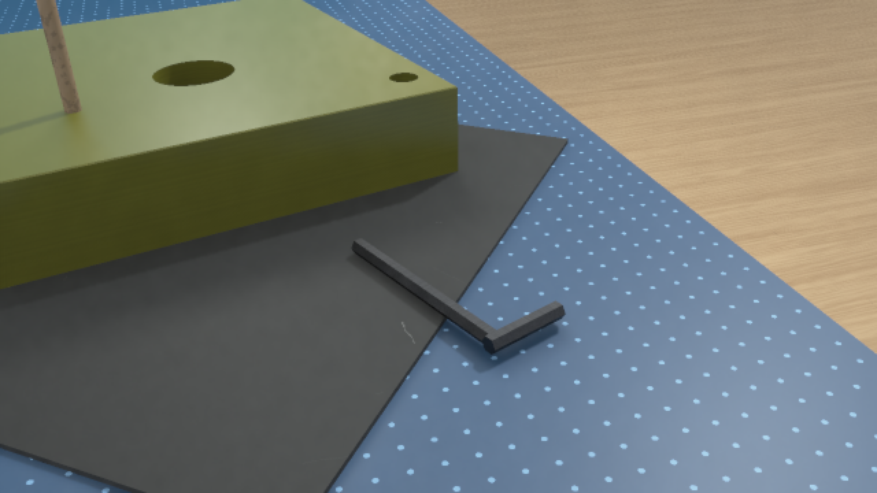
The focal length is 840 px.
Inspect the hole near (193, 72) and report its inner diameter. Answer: Roughly 3.4 cm.
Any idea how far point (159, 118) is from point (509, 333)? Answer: Roughly 15.8 cm.
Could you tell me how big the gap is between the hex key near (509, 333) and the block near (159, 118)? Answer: Roughly 3.9 cm.
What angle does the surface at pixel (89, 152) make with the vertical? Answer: Roughly 90°.
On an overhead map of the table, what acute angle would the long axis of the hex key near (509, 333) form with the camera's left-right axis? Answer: Roughly 52°.
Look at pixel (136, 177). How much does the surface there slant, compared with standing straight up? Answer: Roughly 0°.
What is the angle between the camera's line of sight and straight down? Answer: Roughly 60°.
